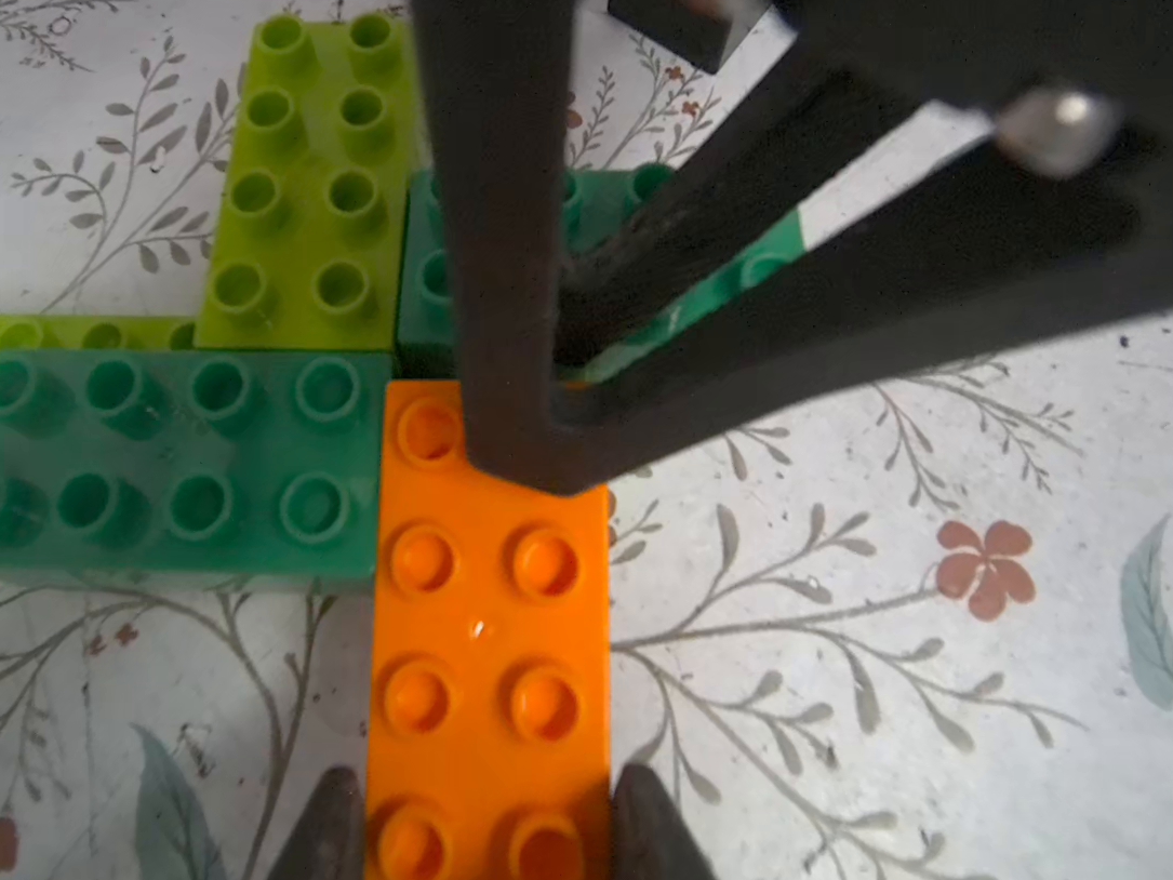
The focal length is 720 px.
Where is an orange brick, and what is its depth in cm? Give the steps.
Location: (488, 689)
Edge pixels: (374, 647), (608, 652)
Apparent size = sqrt((608 - 374)^2 + (652 - 647)^2) = 234 px
Physical size: about 2.8 cm
Depth = focal length * physical size / apparent size = 720 * 2.8 / 234 = 8.6 cm
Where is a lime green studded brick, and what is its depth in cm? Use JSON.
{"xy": [301, 288], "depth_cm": 11.2}
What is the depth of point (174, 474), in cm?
10.4
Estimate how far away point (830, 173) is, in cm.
7.6
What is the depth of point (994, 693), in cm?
12.1
